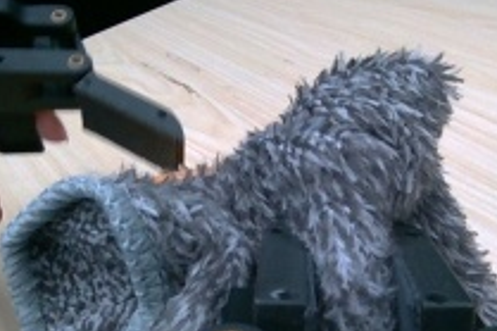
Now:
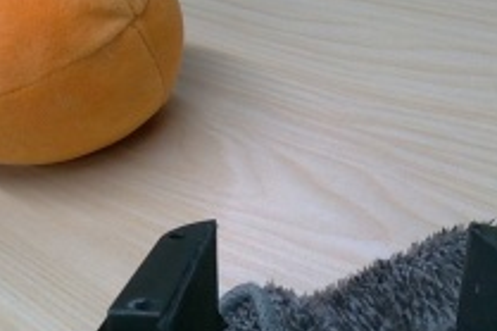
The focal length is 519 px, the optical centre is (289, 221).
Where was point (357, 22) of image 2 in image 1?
out of view
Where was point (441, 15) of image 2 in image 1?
out of view
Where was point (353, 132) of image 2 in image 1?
out of view
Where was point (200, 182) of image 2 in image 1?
out of view
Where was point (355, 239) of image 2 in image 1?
out of view
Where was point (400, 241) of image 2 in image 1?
out of view
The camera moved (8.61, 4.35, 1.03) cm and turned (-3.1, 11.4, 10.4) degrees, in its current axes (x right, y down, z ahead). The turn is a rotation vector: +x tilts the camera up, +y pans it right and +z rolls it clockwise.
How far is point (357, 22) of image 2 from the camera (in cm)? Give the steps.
In image 1: out of view, so can't triangulate
Depth ~ 30.6 cm
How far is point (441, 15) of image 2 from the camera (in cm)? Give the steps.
In image 1: out of view, so can't triangulate
Depth ~ 30.0 cm
